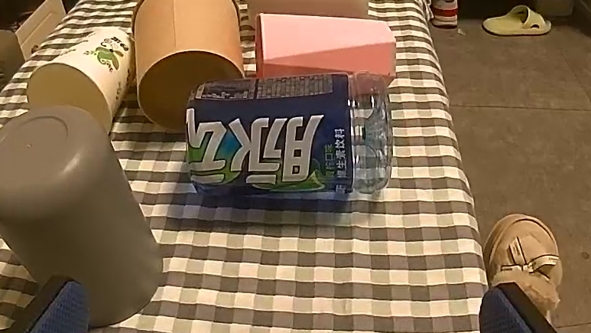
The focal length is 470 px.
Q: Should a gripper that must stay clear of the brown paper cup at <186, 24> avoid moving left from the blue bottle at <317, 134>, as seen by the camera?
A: yes
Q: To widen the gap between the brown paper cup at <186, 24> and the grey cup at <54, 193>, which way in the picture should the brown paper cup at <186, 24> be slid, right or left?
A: right
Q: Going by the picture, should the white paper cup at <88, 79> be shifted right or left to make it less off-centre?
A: right
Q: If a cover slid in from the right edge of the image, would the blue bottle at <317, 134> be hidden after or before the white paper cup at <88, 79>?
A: before
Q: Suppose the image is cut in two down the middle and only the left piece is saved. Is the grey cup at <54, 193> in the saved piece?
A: yes
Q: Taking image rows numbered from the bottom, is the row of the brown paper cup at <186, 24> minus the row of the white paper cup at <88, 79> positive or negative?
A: positive
